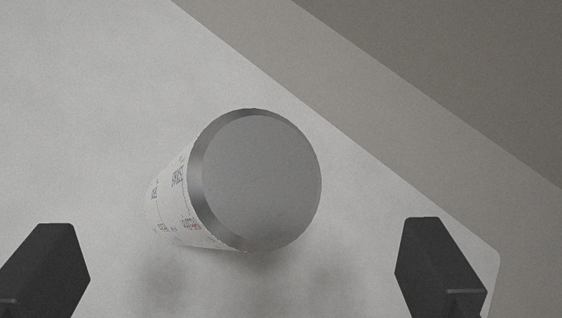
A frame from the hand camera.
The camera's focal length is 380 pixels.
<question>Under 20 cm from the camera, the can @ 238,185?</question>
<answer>yes</answer>
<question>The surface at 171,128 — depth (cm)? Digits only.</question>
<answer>25.7</answer>
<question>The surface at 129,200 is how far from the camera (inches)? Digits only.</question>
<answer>9.3</answer>
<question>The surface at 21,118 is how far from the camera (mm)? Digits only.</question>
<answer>220</answer>
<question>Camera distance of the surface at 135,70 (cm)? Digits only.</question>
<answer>25.4</answer>
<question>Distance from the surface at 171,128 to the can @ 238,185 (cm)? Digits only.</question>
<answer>14.5</answer>
